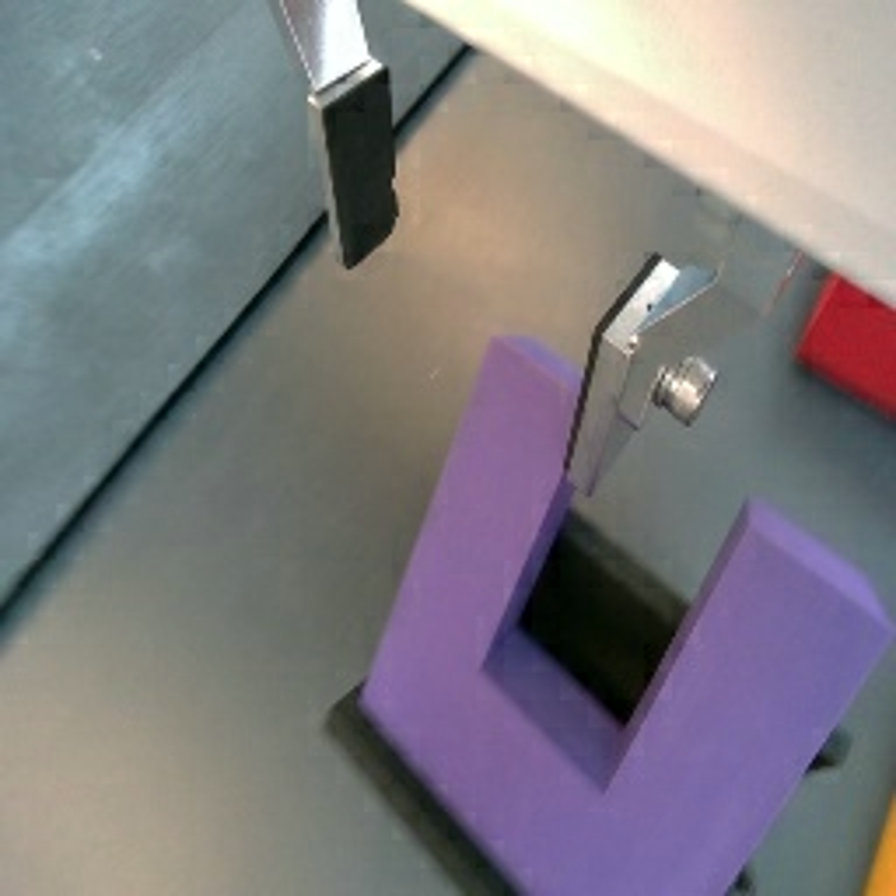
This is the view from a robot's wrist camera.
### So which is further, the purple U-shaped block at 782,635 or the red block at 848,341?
The red block

